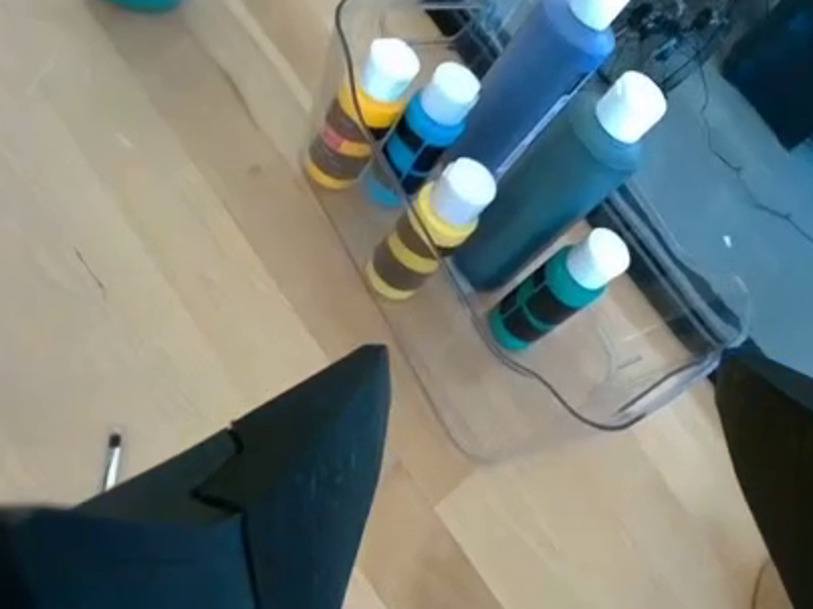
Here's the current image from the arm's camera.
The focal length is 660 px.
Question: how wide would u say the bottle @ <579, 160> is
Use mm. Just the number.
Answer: 44

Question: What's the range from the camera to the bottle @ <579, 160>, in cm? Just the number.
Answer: 32.5

